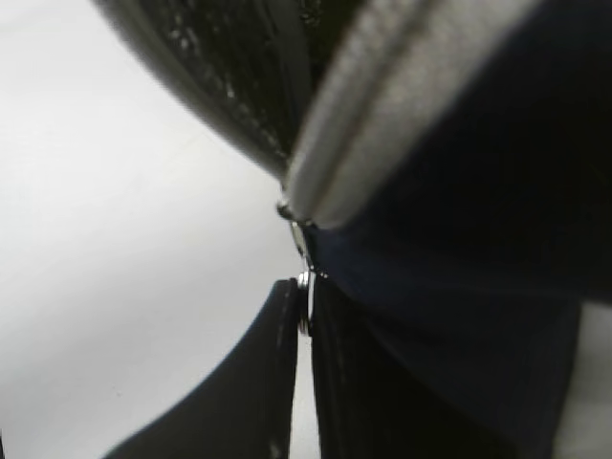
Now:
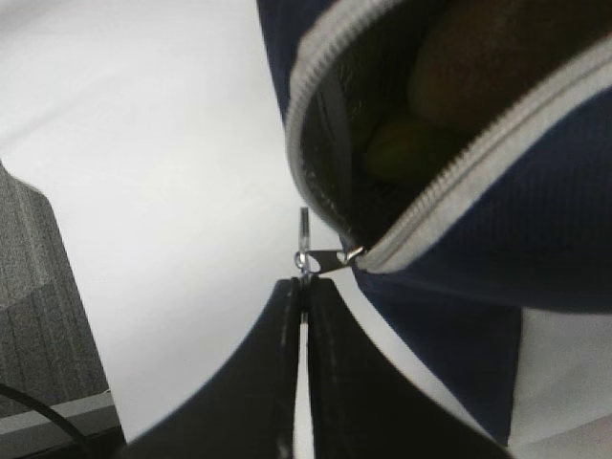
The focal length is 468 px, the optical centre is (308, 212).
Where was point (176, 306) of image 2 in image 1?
[90, 285]
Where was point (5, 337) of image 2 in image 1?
out of view
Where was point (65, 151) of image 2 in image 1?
out of view
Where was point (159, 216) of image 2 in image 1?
[81, 167]
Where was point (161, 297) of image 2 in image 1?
[72, 272]
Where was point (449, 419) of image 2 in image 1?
on the gripper
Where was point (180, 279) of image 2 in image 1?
[99, 250]
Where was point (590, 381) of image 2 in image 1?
out of view
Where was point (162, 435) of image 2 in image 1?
on the gripper
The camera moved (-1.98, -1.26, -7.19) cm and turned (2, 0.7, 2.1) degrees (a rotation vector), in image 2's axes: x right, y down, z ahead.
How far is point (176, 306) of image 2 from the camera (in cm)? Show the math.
Same point in image 1: (90, 285)
Lens distortion: small
With the camera's turn undone = (90, 285) rotated by (-2, -0.7, -2.1) degrees = (85, 310)
Disparity in x = 85 − 176 = -91 px
Pixels from centre = 85 − 308 = -223 px
Depth = (focal length × move right − pixels from centre × move ahead) ÷ disparity = (468 × (-1.98) − (-223) × (-7.19)) ÷ (-91) = (-926.64 − 1603.37) ÷ (-91) = -2530.01 ÷ (-91) = 27.8 cm
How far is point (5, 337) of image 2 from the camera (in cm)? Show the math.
Same point in image 1: out of view, so can't triangulate
Estimated depth ≈ 122.2 cm
